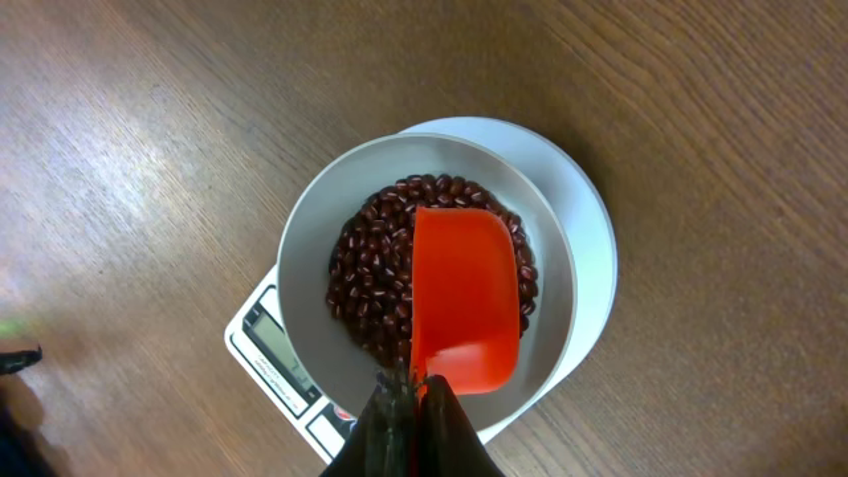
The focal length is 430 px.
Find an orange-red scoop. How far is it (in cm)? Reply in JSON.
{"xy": [464, 259], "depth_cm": 10.9}
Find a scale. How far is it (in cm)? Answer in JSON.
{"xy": [255, 335], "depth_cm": 26.6}
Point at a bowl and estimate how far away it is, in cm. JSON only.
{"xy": [399, 157], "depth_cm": 18.3}
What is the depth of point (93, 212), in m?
0.314
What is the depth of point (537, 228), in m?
0.183
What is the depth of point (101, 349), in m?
0.320
